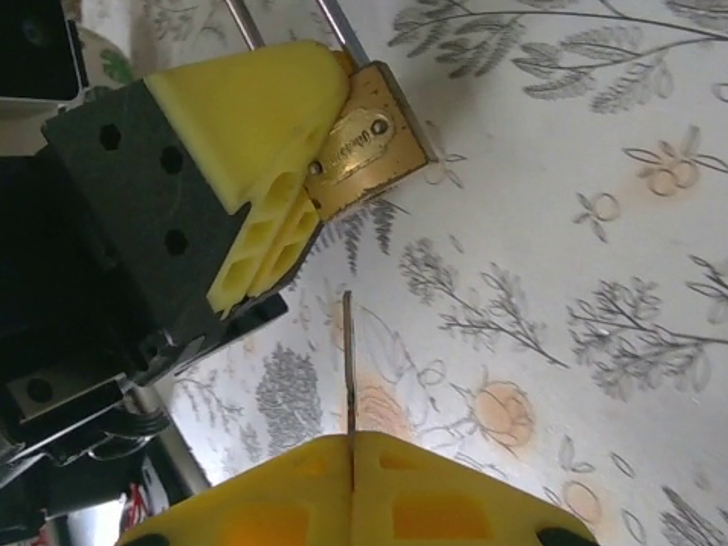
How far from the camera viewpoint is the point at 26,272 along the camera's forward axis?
0.439 feet

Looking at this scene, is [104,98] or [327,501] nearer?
[327,501]

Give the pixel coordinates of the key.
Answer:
(350, 366)

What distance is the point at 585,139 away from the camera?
0.124 meters

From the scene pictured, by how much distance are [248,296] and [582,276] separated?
0.268 ft

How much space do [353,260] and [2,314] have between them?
10.5 cm

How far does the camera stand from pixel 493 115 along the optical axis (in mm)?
144

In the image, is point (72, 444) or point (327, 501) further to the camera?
point (72, 444)

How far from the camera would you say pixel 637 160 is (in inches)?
4.55

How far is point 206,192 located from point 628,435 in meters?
0.098

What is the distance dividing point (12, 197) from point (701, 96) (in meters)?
0.147

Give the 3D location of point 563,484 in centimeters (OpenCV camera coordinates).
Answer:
(4.5, 4.7, 13.8)

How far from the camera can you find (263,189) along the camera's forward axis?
0.403 feet

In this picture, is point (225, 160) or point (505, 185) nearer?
point (225, 160)

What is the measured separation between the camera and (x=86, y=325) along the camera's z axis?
0.144m

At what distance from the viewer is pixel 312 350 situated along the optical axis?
0.740 ft

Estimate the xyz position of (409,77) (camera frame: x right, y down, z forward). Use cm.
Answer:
(1.3, -5.6, 16.7)

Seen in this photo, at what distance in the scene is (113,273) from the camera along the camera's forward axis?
14.0 centimetres
